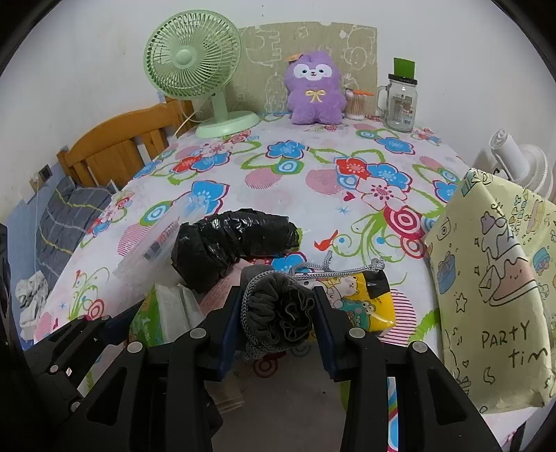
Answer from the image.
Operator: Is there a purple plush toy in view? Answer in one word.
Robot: Yes
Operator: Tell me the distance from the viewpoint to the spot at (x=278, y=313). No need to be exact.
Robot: Estimated at 97 mm.
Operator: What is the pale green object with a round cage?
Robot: It is an electric fan.
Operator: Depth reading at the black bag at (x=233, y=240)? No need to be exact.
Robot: The black bag at (x=233, y=240) sits about 165 mm away.
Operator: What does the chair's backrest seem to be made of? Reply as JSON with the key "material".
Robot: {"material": "wood"}
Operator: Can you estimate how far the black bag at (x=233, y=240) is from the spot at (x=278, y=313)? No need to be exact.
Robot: It's about 84 mm.
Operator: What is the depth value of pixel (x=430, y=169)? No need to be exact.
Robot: I'd estimate 280 mm.
